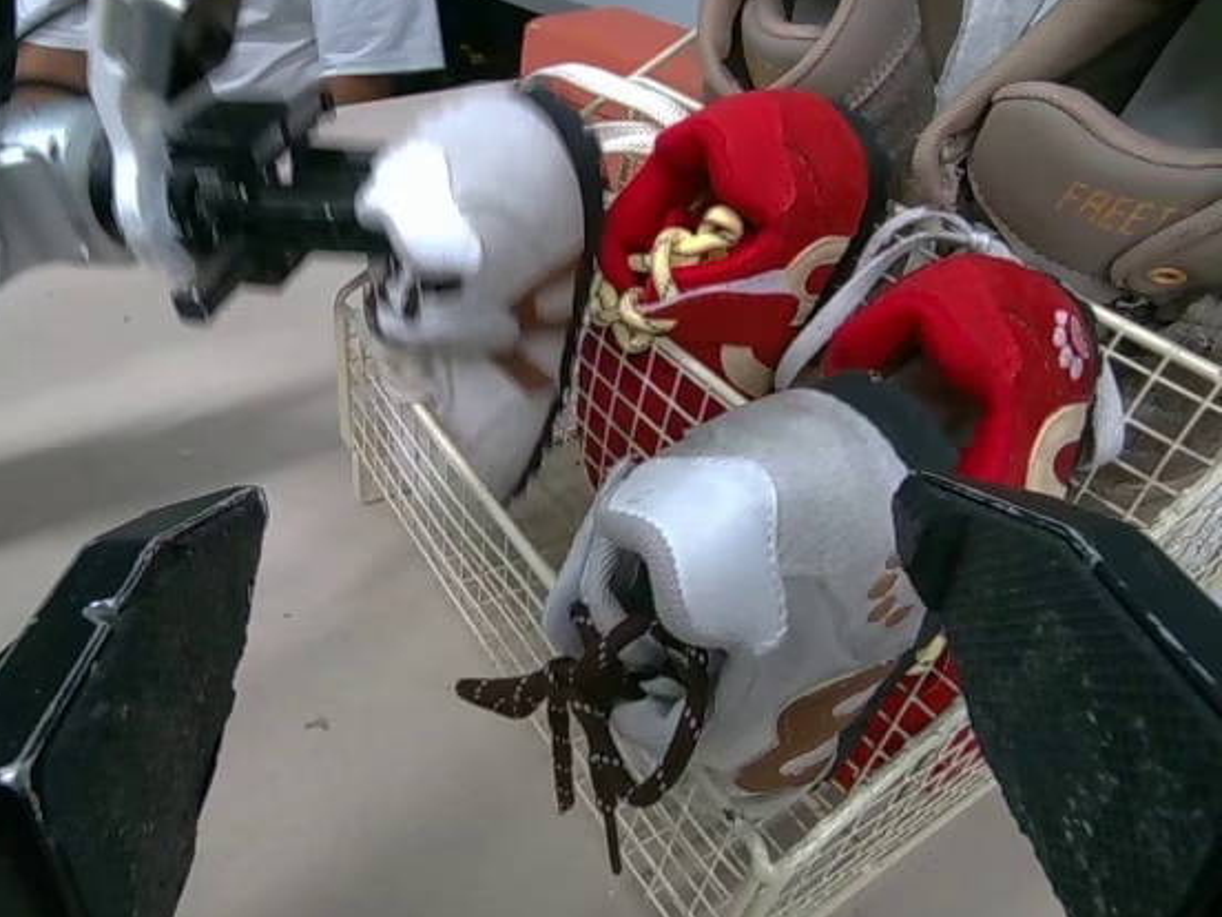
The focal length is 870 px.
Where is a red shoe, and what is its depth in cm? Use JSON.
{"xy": [758, 196], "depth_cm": 22.8}
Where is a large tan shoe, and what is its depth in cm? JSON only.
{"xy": [1081, 140], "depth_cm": 20.3}
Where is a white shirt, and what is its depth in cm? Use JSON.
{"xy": [339, 3], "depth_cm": 90.4}
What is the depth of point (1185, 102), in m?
0.210
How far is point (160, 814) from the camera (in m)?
0.072
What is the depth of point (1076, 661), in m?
0.071
